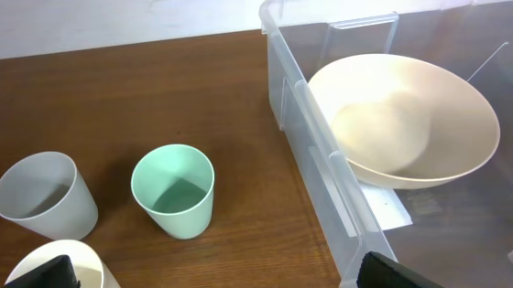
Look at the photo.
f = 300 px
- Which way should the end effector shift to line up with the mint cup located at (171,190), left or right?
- Left
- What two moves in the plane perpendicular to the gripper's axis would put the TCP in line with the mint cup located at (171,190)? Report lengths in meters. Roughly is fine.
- Left by 0.06 meters, down by 0.10 meters
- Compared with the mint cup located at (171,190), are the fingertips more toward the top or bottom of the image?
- Bottom
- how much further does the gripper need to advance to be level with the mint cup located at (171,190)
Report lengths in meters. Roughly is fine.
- 0.22 meters
